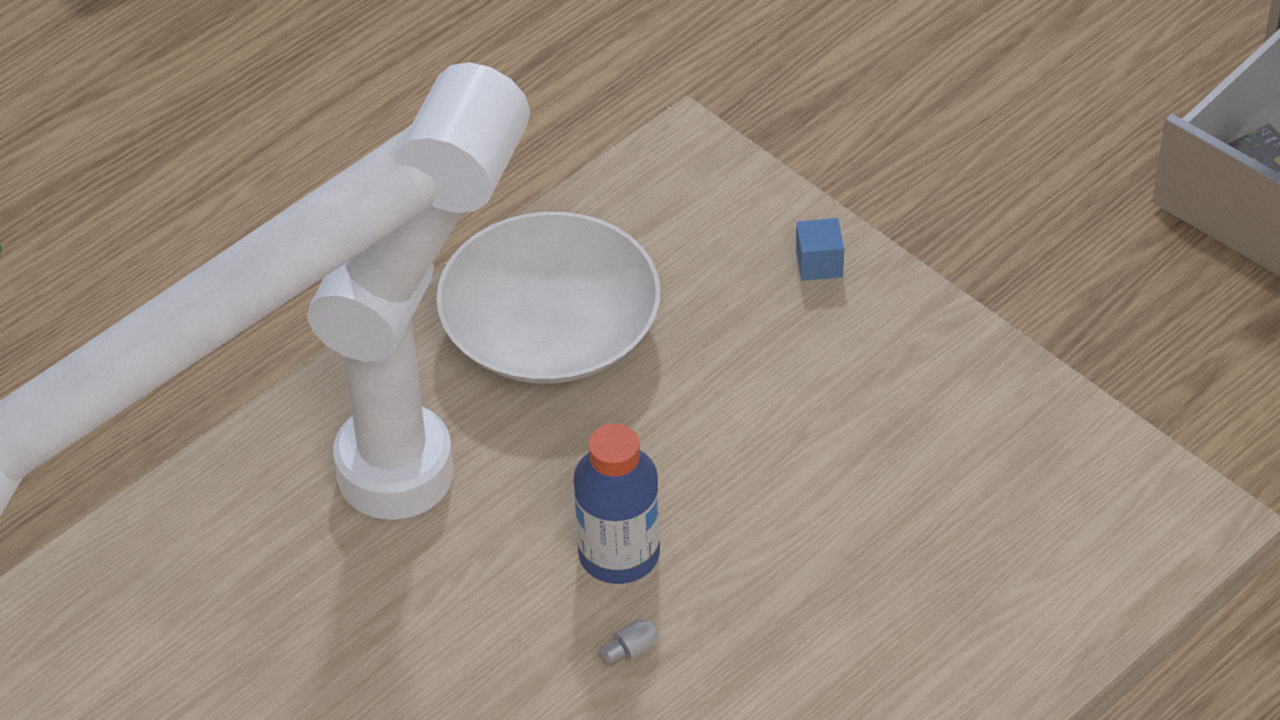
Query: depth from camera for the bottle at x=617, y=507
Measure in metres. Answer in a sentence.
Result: Its depth is about 1.83m.
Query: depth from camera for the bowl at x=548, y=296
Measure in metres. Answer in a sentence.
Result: Its depth is about 2.03m.
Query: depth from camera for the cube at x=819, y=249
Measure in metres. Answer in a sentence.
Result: Its depth is about 2.02m.
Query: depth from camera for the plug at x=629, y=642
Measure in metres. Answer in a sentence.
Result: Its depth is about 1.83m.
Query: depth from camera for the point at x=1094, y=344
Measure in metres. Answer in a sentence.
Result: Its depth is about 3.15m.
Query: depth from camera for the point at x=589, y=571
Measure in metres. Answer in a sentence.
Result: Its depth is about 1.89m.
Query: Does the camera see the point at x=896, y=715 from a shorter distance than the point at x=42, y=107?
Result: yes
